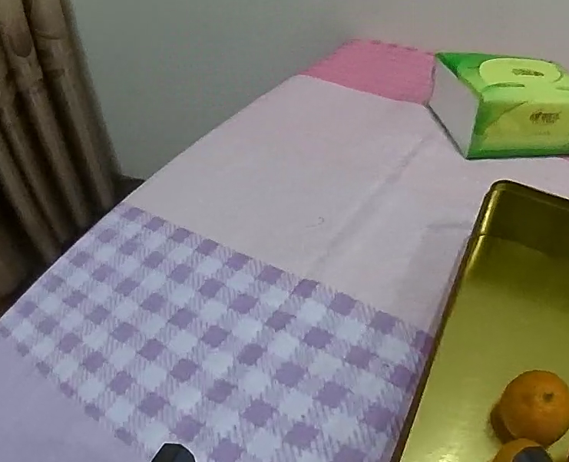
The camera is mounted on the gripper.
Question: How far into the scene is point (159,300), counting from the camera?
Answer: approx. 27.9 centimeters

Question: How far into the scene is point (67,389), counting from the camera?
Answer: approx. 23.7 centimeters

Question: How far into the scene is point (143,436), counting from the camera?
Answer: approx. 21.4 centimeters

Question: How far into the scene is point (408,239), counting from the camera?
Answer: approx. 30.0 centimeters

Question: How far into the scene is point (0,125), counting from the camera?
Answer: approx. 83.4 centimeters

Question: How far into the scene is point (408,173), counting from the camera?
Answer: approx. 35.5 centimeters

